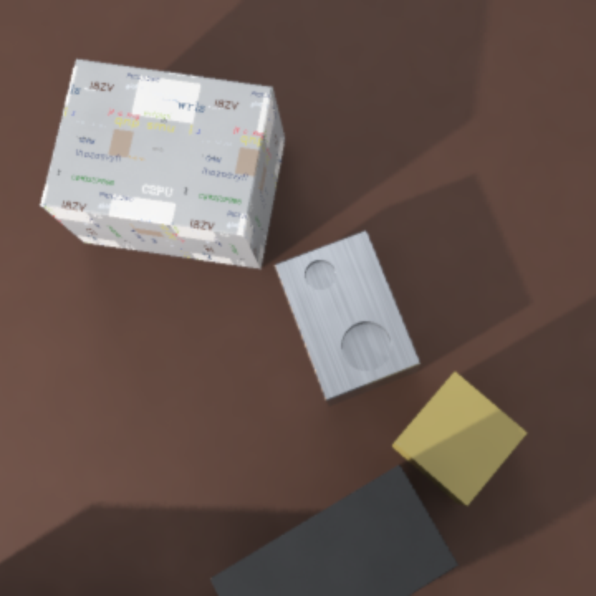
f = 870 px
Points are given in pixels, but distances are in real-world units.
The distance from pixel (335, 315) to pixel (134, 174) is 11.6 centimeters.
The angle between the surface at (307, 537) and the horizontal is 0°.
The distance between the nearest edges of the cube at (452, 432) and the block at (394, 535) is 0.7 centimeters.
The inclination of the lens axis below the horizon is 77°.
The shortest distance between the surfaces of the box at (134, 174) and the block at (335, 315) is 1.2 centimeters.
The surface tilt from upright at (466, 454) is 90°.
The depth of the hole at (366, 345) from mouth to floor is 0.7 centimeters.
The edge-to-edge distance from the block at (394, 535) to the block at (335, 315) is 4.1 centimeters.
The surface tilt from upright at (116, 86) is 90°.
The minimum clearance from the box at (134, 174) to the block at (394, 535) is 12.5 centimeters.
